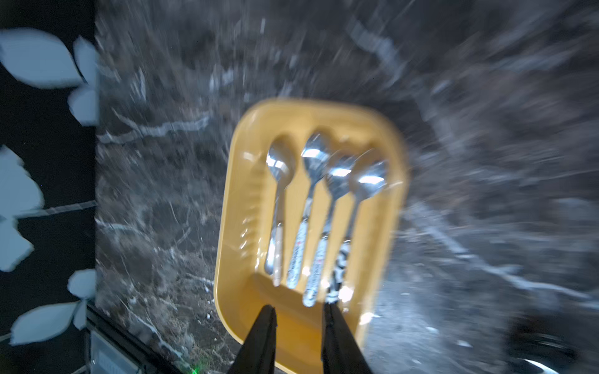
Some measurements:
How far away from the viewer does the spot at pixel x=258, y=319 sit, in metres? Around 0.081 m
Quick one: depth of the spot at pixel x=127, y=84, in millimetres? Around 364 mm
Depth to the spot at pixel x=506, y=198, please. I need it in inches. Around 7.4 in
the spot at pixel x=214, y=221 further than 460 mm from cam No
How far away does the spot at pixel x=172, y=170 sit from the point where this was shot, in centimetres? Around 34.2 cm
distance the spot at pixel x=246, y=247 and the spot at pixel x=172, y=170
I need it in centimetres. Around 18.3 cm
